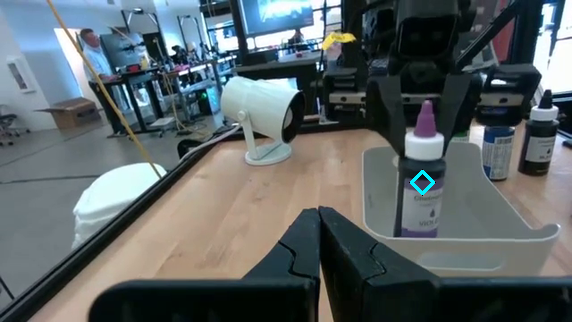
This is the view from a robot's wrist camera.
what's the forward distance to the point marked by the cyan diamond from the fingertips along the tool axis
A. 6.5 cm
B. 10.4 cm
B. 10.4 cm
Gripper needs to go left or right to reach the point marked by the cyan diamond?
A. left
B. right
B. right
